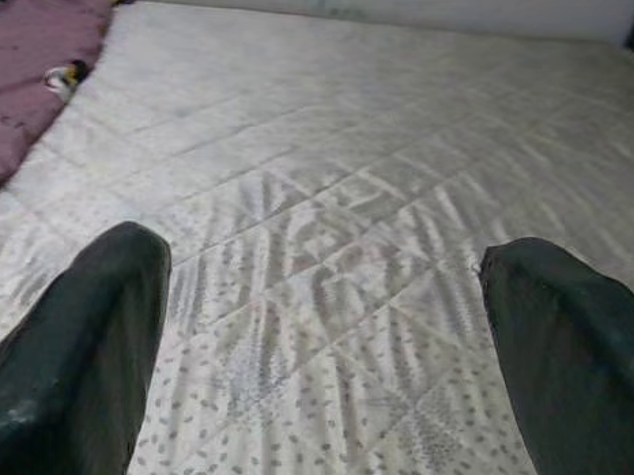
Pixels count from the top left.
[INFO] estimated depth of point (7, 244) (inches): 24.0
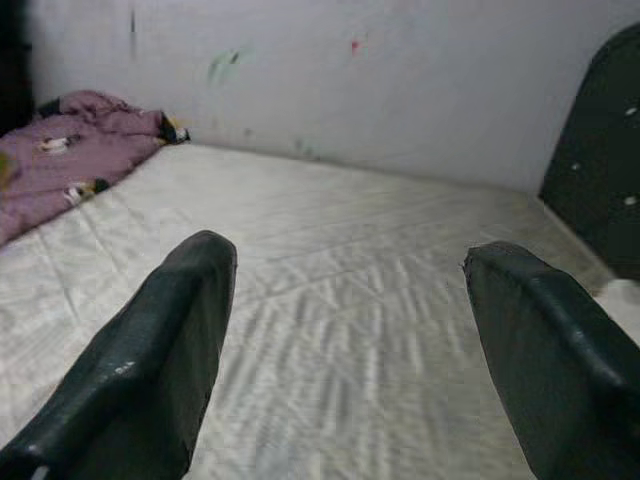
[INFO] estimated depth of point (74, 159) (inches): 44.6
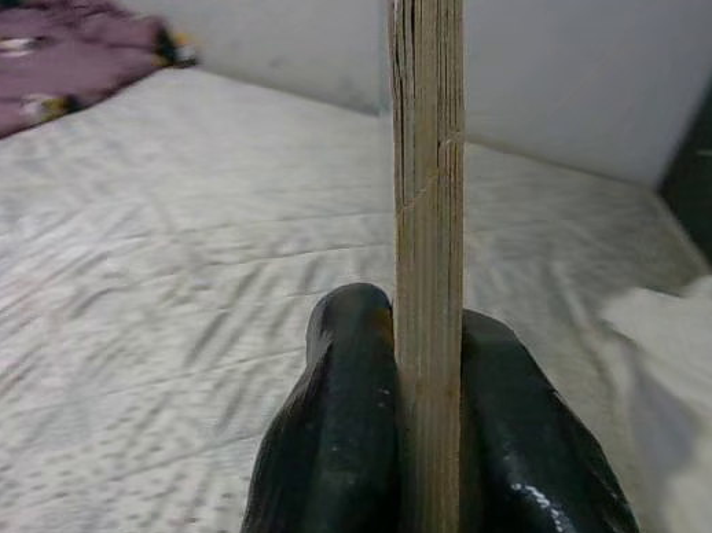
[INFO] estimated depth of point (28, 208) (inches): 32.0
